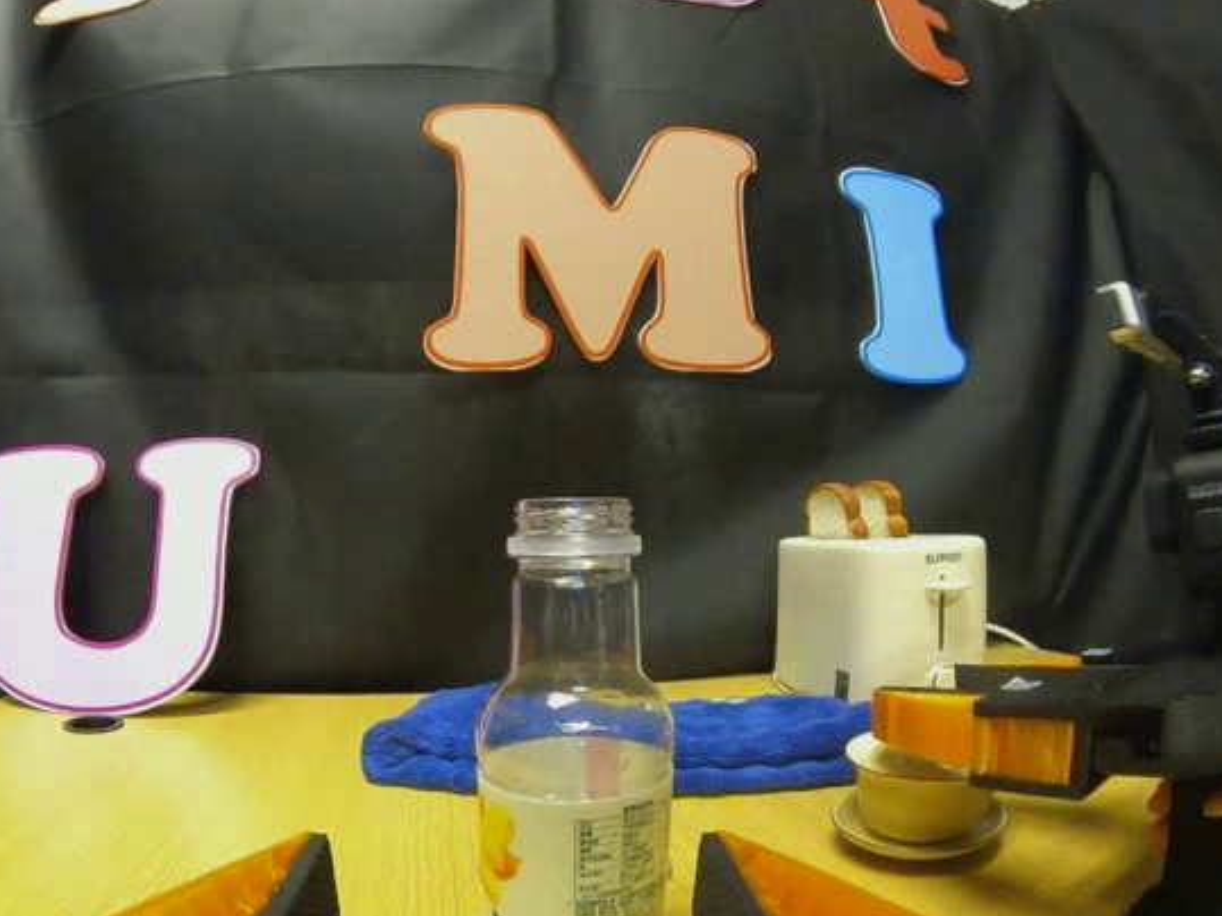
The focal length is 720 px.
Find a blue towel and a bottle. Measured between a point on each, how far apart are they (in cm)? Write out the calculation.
Blue towel: pixel (762, 740), depth ≈ 40.0 cm
Bottle: pixel (572, 728), depth ≈ 18.1 cm
Gap across the image ≈ 15.7 cm
Depth gap = 40.0 - 18.1 = 21.9 cm
Total distance = √(gap across the image² + depth gap²) = √(15.7² + 21.9²) = 26.9 cm
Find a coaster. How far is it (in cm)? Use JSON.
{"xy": [862, 837], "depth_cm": 28.4}
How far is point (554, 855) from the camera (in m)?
0.18
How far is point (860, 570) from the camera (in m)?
0.49
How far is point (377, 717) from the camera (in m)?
0.59
